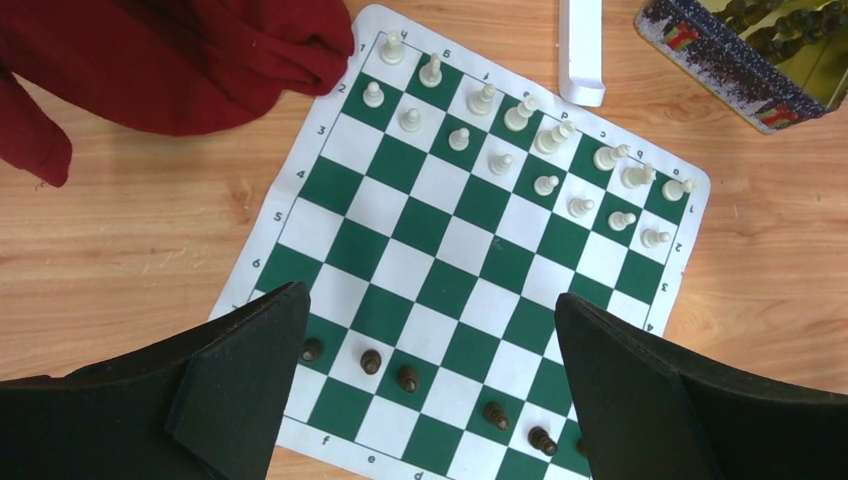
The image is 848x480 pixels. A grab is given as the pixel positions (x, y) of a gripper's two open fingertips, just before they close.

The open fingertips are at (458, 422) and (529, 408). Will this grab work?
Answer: Yes

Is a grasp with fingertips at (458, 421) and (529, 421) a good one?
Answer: Yes

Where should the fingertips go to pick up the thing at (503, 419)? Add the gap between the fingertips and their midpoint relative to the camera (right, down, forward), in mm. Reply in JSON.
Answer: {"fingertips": [[480, 433], [511, 397]], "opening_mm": 35, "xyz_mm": [49, 129, 326]}

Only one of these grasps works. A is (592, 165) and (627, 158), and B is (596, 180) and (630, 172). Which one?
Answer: A

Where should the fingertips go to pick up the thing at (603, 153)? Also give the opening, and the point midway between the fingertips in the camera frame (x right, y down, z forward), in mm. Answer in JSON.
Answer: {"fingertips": [[597, 130], [616, 188]], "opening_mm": 51, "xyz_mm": [145, -71, 355]}

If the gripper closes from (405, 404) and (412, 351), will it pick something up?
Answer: Yes

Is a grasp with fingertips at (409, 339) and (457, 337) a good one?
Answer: No

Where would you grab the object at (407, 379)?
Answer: [[407, 399], [408, 355]]

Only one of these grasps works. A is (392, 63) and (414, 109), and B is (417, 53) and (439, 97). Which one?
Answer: B

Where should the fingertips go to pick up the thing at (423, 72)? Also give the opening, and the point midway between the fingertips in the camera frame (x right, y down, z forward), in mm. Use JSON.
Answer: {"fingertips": [[423, 53], [438, 96]], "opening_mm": 36, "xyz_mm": [-1, -133, 337]}

